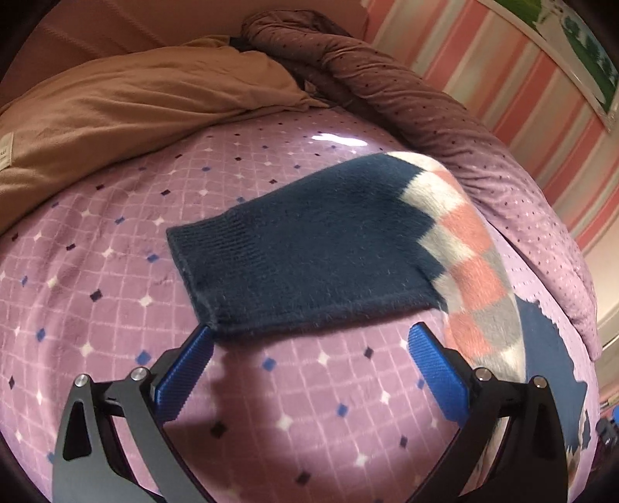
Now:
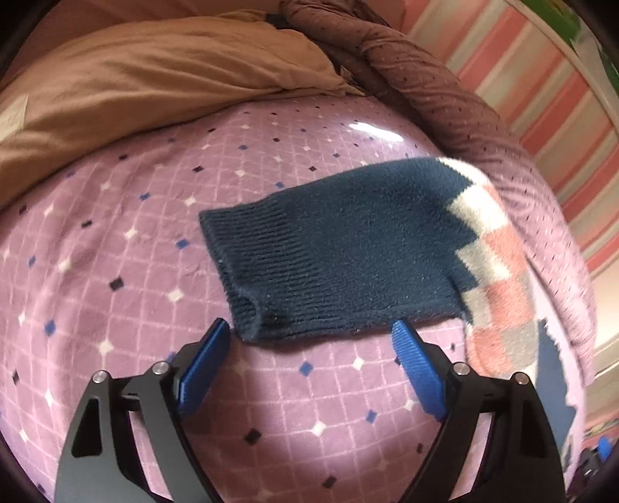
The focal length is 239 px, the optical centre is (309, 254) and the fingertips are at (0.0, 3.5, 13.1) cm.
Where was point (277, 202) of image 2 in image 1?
[236, 214]
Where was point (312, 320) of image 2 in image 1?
[269, 317]
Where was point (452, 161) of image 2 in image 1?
[402, 153]
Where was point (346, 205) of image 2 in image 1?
[303, 210]
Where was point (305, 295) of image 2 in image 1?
[263, 295]
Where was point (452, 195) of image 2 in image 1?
[402, 185]
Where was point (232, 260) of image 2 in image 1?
[193, 268]
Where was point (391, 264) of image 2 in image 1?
[352, 260]
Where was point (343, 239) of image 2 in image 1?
[301, 241]
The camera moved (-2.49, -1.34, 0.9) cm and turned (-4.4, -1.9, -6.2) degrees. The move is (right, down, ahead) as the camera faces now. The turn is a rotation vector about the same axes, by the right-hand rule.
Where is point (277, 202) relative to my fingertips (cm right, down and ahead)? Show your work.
Same point in image 1: (236, 214)
Lens distortion: too large to triangulate
Depth by eye ≈ 17.8 cm
Right of the camera = (x - centre x) · depth / focal length = (277 - 309) · 17.8 / 239 = -2.4 cm
Down from the camera = (y - centre y) · depth / focal length = (202 - 254) · 17.8 / 239 = -3.9 cm
From the fingertips = (right, down, depth) - fingertips = (-2.4, -3.9, 17.8) - (0.0, 3.5, 13.1) = (-2.4, -7.4, 4.7) cm
Would closing now pinch that exact spot? no
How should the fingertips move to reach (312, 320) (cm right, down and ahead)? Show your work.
Same point in image 1: (269, 317)
Lens distortion: small
Corrected for the turn = (269, 317) rotated by (4.4, 1.9, 6.2) degrees = (272, 293)
Disparity in x = 272 - 312 = -40 px
Pixels from centre = 272 - 309 = -37 px
Depth = (focal length · move right - pixels from centre · move ahead) / disparity = (239 · (-2.49) - (-37) · 0.9) / (-40) = (-595.11 - (-33.3)) / (-40) = -561.81 / (-40) = 14.0 cm
Right of the camera = (x - centre x) · depth / focal length = (312 - 309) · 14.0 / 239 = 0.2 cm
Down from the camera = (y - centre y) · depth / focal length = (320 - 254) · 14.0 / 239 = 3.9 cm
From the fingertips = (right, down, depth) - fingertips = (0.2, 3.9, 14.0) - (0.0, 3.5, 13.1) = (0.2, 0.4, 0.9) cm
Would closing now pinch that exact spot? maybe
